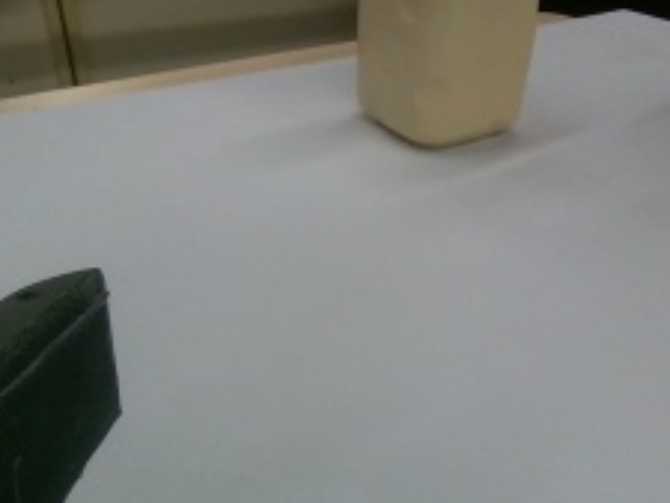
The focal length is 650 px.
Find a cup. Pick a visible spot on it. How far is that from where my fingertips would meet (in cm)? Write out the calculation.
Where the fingertips would meet: pixel (407, 293), depth ≈ 11.4 cm
Cup: pixel (451, 34), depth ≈ 32.7 cm
Ahead = object depth - fingertip depth = 32.7 - 11.4 = 21.3 cm
Right of the fingertips ≈ 4.0 cm
Down from the fingertips ≈ -11.8 cm
Straight-line distance = √(ahead² + right² + down²) = √(21.3² + 4.0² + (-11.8)²) = 24.7 cm
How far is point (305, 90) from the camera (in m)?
0.44
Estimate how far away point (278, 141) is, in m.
0.37
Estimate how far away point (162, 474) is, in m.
0.18
